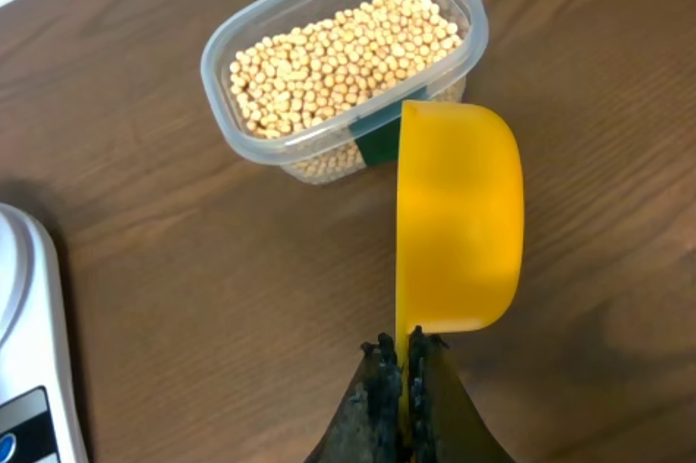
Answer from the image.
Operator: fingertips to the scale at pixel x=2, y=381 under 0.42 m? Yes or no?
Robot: Yes.
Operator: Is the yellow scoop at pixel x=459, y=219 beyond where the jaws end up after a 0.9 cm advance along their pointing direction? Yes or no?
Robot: Yes.
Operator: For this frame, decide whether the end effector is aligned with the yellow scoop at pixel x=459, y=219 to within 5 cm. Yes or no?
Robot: Yes.
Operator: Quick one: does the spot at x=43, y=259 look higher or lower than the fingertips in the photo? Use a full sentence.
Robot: In the photo, the spot at x=43, y=259 appears higher than the fingertips.
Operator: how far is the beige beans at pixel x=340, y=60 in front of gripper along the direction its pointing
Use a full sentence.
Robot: Measured along the approach axis, the fingertips are short of the beige beans at pixel x=340, y=60 by 22.7 cm.
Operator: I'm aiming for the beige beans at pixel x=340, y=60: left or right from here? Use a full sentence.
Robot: With respect to the fingers, the beige beans at pixel x=340, y=60 is located on the left.
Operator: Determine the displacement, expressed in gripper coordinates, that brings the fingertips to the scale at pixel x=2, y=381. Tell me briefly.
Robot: Go 22.7 cm left, 13.0 cm down and 13.5 cm forward.
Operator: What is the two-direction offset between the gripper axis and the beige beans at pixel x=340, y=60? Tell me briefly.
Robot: Move the gripper 3.3 cm left and 3.7 cm up.
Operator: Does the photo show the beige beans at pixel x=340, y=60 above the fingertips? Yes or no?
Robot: Yes.
